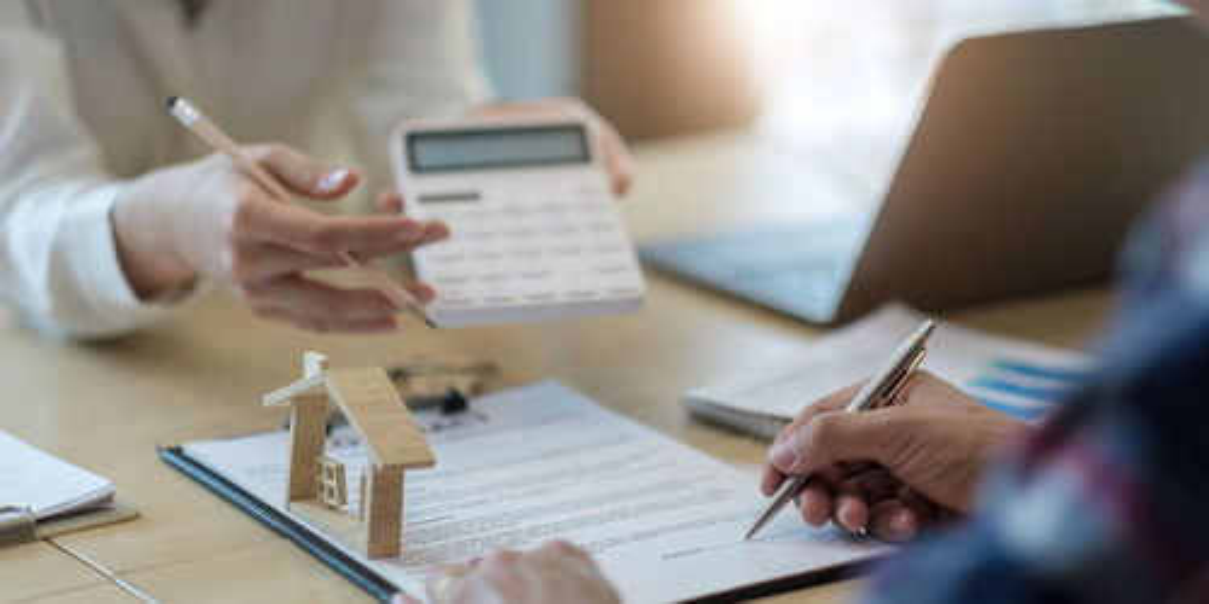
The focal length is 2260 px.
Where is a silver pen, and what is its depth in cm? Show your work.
Position in the image: (862, 402)
Opposite edges: (743, 539), (934, 322)
Apparent span = √((934 - 743)² + (539 - 322)²) = 289 px
Real span ≈ 13.0 cm
Distance = focal length · real span / apparent span = 2260 · 13.0 / 289 = 101.7 cm
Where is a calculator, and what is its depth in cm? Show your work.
Position in the image: (516, 221)
Opposite edges: (395, 131), (637, 310)
Apparent span = √((637 - 395)² + (310 - 131)²) = 301 px
Real span ≈ 16.3 cm
Distance = focal length · real span / apparent span = 2260 · 16.3 / 301 = 122.4 cm
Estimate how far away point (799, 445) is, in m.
0.995
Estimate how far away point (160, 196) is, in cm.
119.3
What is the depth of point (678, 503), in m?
1.033
